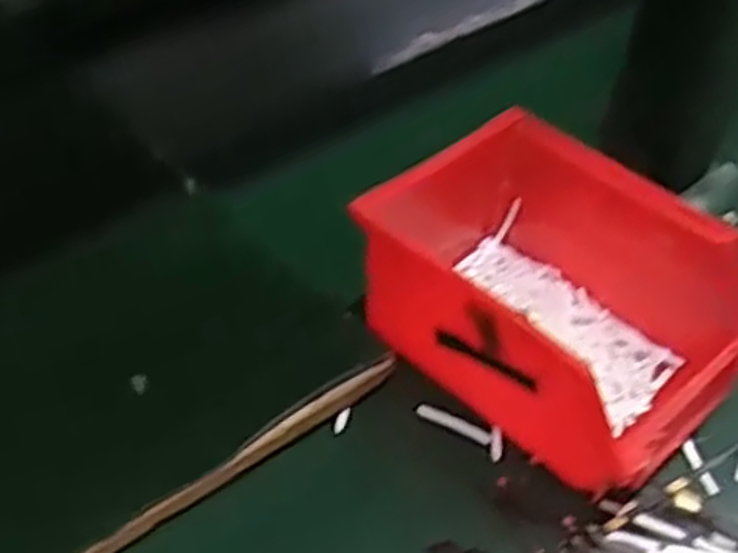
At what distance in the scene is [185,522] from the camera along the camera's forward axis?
0.352m

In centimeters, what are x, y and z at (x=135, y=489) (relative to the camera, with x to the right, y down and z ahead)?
(-10.0, 9.2, 41.3)

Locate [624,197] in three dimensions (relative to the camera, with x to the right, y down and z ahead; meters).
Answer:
(0.107, -0.033, 0.411)

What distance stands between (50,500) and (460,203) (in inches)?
9.12

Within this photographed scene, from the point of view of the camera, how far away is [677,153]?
481 mm

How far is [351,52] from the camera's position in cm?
88.6

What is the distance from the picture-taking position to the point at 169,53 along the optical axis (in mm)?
892

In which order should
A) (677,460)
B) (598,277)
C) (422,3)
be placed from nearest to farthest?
1. (677,460)
2. (598,277)
3. (422,3)

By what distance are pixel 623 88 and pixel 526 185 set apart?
0.274 feet

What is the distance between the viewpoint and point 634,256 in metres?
0.422

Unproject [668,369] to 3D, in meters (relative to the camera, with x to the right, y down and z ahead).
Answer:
(0.128, 0.040, 0.422)

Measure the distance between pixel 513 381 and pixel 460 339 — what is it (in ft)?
0.090

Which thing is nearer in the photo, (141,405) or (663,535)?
(663,535)

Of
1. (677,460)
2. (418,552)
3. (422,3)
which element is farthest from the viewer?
(422,3)

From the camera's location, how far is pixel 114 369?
1.390 feet

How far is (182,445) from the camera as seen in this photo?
16.50 inches

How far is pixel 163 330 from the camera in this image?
430 millimetres

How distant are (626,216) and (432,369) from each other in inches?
4.12

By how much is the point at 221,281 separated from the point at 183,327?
0.087 ft

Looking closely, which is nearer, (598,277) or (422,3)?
(598,277)

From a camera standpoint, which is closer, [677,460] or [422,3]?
[677,460]

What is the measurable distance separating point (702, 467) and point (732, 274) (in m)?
0.078

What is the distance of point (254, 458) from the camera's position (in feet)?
1.204
